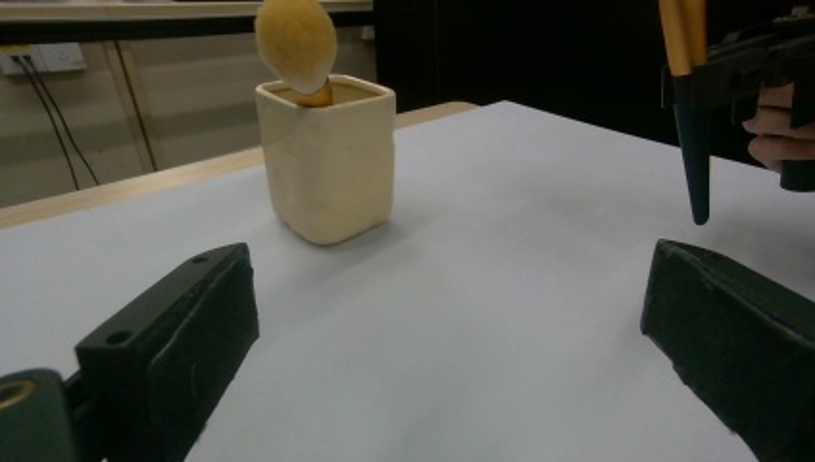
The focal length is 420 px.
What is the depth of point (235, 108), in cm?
149.2
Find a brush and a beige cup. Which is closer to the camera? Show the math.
Brush: at (295, 33), depth: about 21.0 cm
Beige cup: at (327, 143), depth: about 27.1 cm
Depths: 21.0 < 27.1
Closer to the camera: brush
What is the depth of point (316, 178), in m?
0.282
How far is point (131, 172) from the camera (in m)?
1.319
